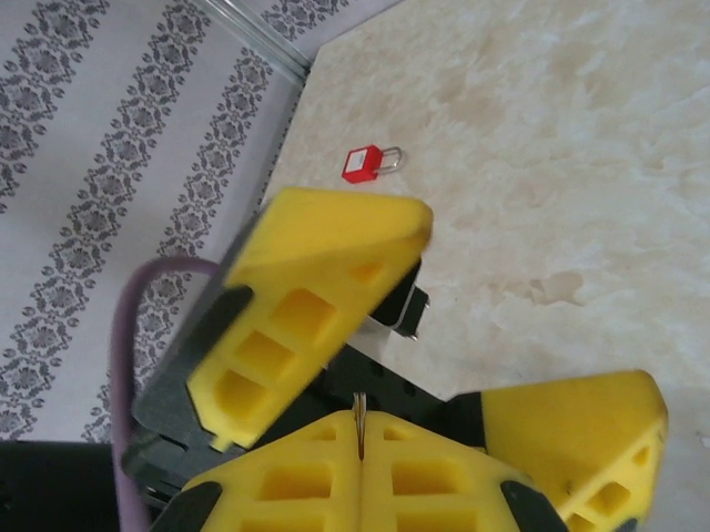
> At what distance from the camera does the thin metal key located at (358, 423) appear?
3.3 inches
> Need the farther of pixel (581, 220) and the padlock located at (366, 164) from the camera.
the padlock located at (366, 164)
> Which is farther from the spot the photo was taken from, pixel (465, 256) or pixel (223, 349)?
pixel (465, 256)
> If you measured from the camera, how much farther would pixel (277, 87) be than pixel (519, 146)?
17.4 inches
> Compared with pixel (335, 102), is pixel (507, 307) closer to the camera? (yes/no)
yes
